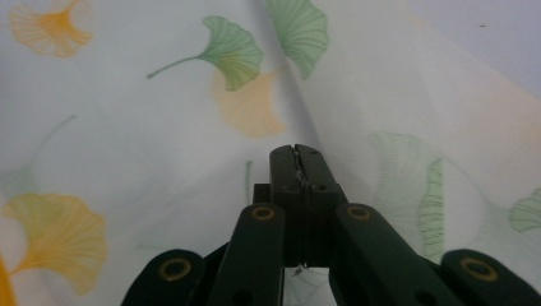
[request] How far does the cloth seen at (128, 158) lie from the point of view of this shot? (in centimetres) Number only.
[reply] 13.1
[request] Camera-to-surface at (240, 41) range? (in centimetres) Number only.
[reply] 15.7
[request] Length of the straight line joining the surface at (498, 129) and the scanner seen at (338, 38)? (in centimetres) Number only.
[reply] No scanner visible
